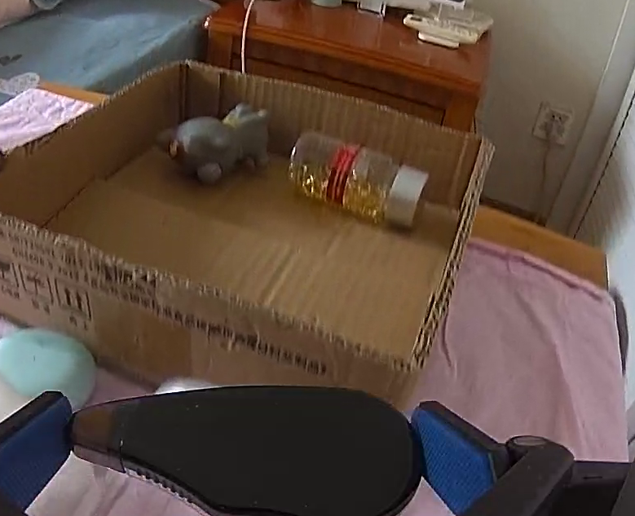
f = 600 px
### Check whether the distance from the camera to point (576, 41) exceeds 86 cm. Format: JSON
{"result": true}

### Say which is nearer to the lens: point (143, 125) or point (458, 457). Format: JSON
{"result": "point (458, 457)"}

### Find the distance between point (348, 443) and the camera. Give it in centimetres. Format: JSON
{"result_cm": 12.5}

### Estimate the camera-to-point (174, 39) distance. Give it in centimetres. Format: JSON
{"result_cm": 94.7}

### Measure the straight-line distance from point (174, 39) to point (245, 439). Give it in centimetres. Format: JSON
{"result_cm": 94.3}

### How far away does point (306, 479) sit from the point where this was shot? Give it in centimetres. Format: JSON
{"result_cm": 11.7}

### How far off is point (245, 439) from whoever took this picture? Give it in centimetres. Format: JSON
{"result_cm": 12.2}

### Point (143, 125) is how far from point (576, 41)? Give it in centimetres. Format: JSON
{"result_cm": 108.3}

